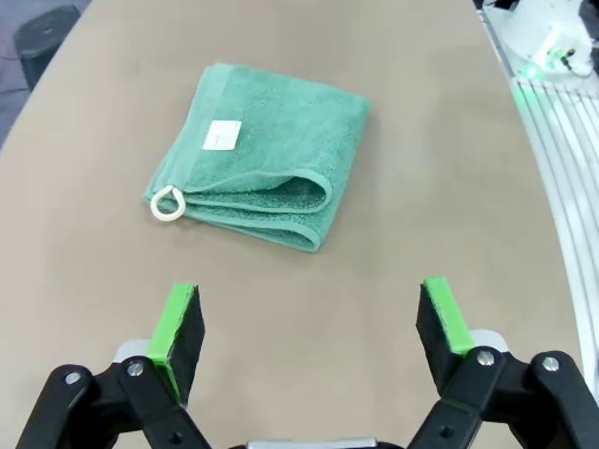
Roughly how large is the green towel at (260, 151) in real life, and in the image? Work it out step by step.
Real size ≈ 16.7 cm
Opposite edges: (183, 127), (346, 179)
Size in pixels = √((346 − 183)² + (179 − 127)²) = 171 px
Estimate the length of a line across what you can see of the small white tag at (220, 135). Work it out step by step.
Real size ≈ 3.0 cm
Opposite edges: (207, 135), (238, 135)
Size in pixels = 238 − 207 = 31 px
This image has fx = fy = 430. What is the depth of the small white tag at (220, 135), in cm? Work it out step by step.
Distance = focal length × real size / size in pixels = 430 × 3.0 / 31 = 41.6 cm
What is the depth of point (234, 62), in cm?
48.6
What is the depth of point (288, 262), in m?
0.347
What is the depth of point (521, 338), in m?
0.317
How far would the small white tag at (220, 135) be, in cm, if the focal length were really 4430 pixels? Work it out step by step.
Distance = focal length × real size / size in pixels = 4430 × 3.0 / 31 = 428.7 cm
